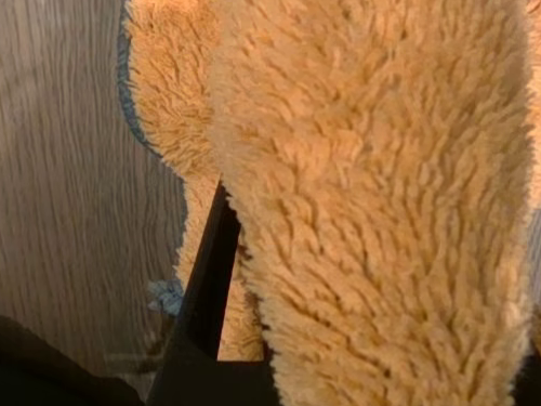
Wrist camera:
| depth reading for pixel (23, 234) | 527 mm |
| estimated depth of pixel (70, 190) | 506 mm |
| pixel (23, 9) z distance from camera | 445 mm |
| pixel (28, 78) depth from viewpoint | 468 mm |
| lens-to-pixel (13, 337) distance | 573 mm |
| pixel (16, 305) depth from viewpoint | 559 mm |
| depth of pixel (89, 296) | 550 mm |
